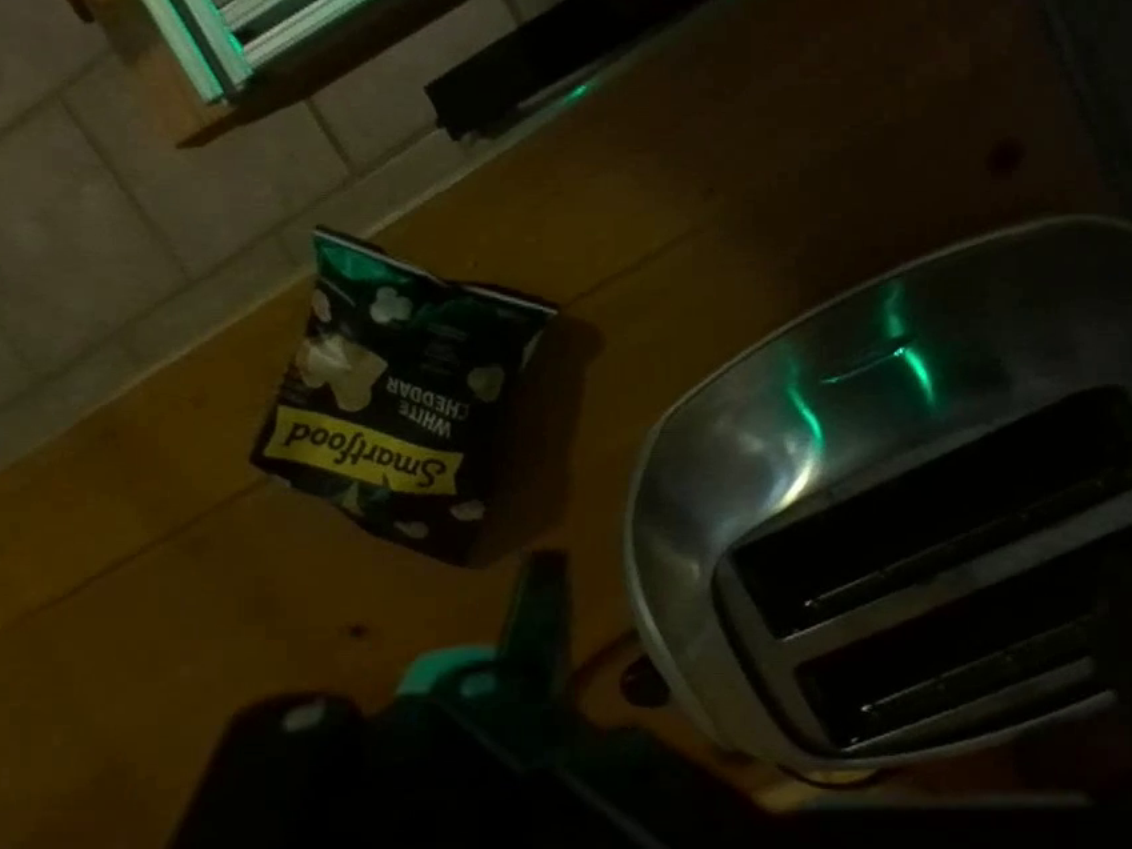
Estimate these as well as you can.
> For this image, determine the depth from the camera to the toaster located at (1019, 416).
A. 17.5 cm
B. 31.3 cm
B
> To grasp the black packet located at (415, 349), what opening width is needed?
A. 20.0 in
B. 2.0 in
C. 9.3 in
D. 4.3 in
D
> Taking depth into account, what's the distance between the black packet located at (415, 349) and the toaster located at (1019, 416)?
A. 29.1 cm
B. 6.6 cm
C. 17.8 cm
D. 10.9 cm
A
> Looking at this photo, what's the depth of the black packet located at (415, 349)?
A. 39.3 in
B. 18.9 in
B
